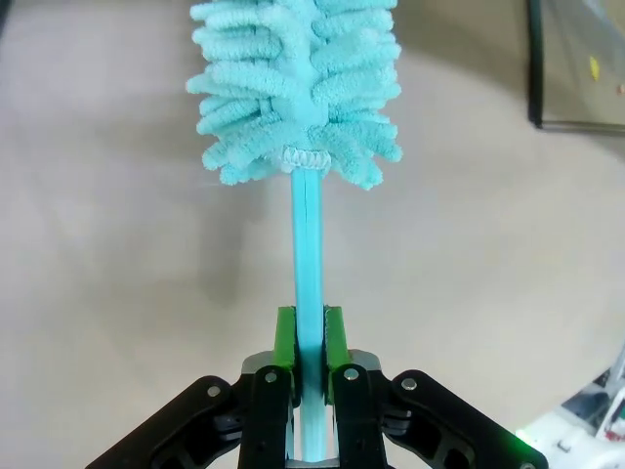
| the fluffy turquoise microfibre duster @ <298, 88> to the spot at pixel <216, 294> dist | 131 millimeters |
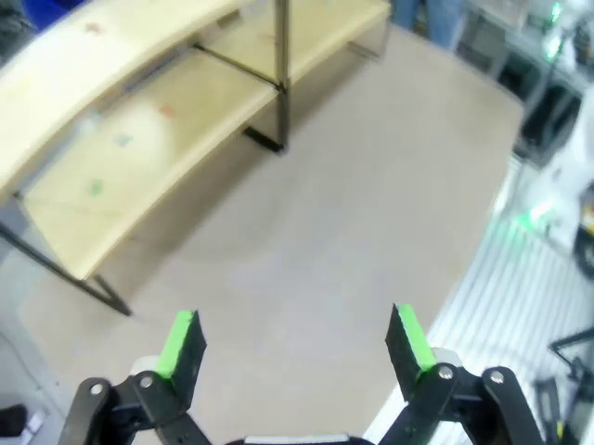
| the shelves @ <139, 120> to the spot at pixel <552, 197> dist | 912 millimeters |
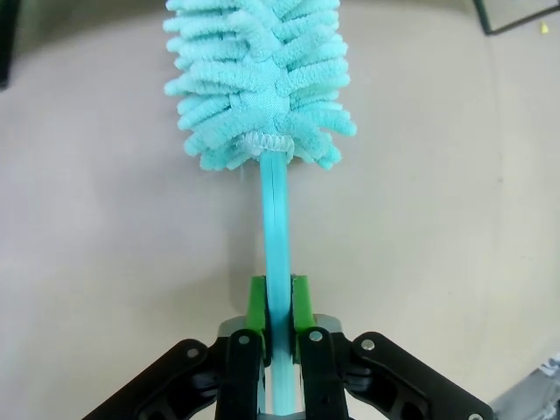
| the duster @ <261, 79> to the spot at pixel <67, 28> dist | 159 millimeters |
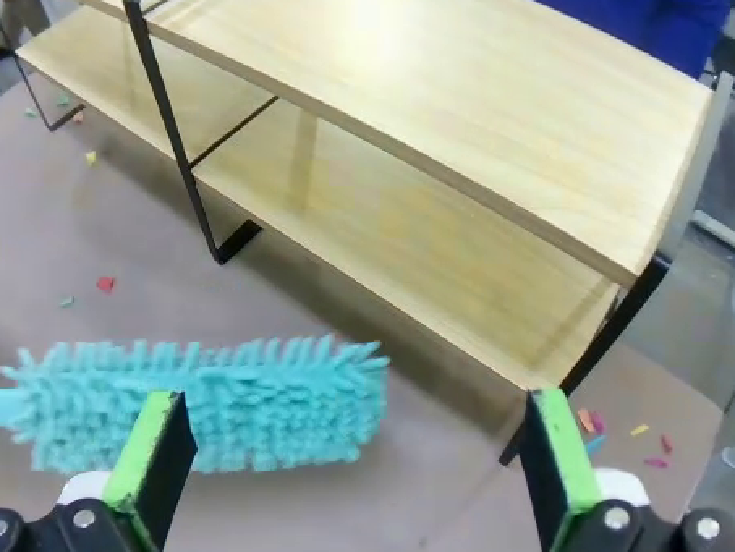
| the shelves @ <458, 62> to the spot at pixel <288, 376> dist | 253 millimeters |
